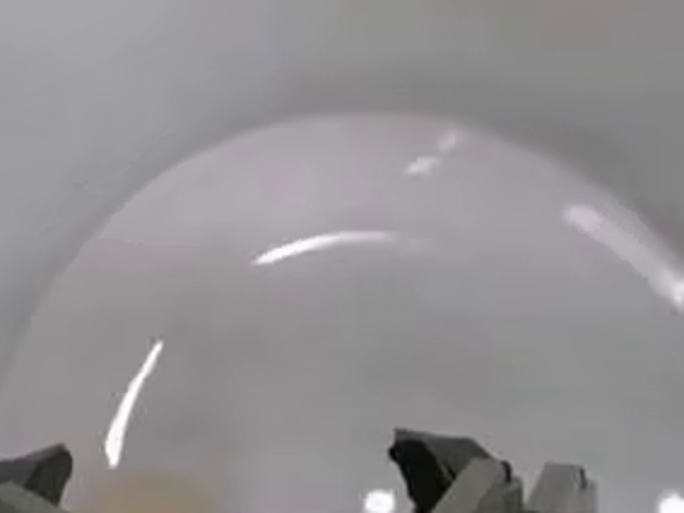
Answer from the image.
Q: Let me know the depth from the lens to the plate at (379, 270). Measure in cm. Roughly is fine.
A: Around 35 cm.
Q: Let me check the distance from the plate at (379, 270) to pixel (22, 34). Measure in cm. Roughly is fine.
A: roughly 19 cm
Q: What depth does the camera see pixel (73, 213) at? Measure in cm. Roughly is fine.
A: Estimated at 33 cm.
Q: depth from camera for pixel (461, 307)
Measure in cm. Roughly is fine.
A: Pixel (461, 307) sits about 36 cm away.
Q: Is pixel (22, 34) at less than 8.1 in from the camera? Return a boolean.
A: false
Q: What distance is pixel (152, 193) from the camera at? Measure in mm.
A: It's about 320 mm away.
